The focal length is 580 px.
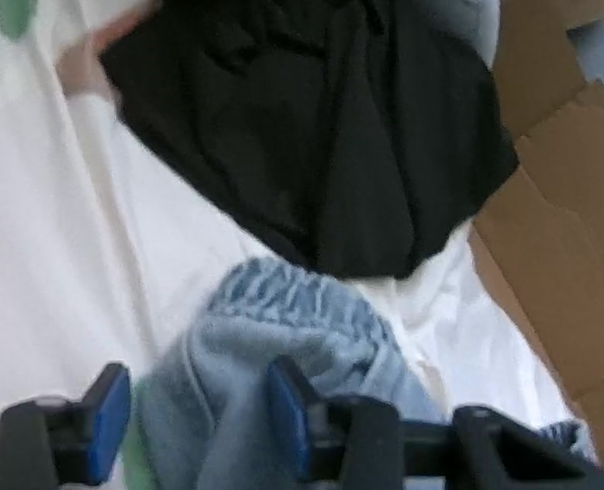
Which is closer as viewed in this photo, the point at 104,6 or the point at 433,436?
the point at 433,436

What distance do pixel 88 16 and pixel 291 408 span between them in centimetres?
23.7

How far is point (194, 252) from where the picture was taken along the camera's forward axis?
9.31 inches

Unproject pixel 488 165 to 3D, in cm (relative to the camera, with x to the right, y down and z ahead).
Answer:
(13.5, -5.5, 39.4)

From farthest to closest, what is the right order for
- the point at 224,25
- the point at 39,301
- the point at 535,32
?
the point at 535,32, the point at 224,25, the point at 39,301

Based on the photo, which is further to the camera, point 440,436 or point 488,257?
point 488,257

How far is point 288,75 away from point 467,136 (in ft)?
0.473

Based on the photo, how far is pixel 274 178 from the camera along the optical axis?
0.948 ft

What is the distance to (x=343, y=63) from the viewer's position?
0.320 metres

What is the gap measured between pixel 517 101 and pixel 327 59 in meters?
0.358

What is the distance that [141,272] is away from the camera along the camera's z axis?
0.210 meters

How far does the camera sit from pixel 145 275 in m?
0.212

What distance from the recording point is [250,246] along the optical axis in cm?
26.2

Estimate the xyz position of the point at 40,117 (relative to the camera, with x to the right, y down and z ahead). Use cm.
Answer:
(-10.5, -5.3, 21.3)

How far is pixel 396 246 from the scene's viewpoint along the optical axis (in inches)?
12.85

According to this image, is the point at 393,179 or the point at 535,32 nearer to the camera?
the point at 393,179

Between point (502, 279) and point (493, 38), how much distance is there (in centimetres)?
32.4

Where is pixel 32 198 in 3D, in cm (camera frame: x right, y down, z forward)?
(-9.8, -1.7, 19.4)

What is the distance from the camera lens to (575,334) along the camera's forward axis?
25.23 inches

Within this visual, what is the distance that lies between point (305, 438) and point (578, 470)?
0.050 m

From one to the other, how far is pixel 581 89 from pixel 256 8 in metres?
0.444

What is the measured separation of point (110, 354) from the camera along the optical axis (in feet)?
0.621

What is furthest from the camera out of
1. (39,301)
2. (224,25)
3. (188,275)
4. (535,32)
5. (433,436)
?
(535,32)
